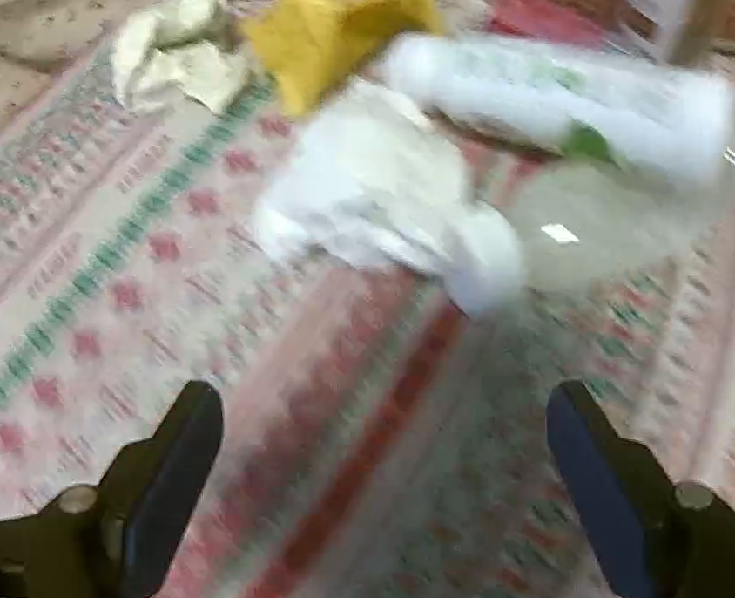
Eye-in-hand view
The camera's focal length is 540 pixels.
i need the depth for the surface at column 73, row 548
Measure in centimetres. Format: JSON Answer: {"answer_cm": 6.5}
Estimate depth: the surface at column 54, row 53. Measure in centimetres. Format: JSON Answer: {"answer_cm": 48.3}
Find the distance between the surface at column 228, row 581 and the camera. Measure in centimetres. Format: JSON Answer: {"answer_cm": 16.4}
Judging from the image, how far is the surface at column 71, row 382 from the surface at column 556, row 479? Measure in centimetres. Format: JSON Answer: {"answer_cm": 19.6}
Estimate, in the real 3D scene, the distance from the surface at column 653, row 207 to the surface at column 228, row 581. Measure in centimetres. Format: JSON Answer: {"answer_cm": 22.0}
What is the distance between the camera and the surface at column 322, row 191? Measure in centimetres. Format: JSON Answer: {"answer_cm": 19.0}
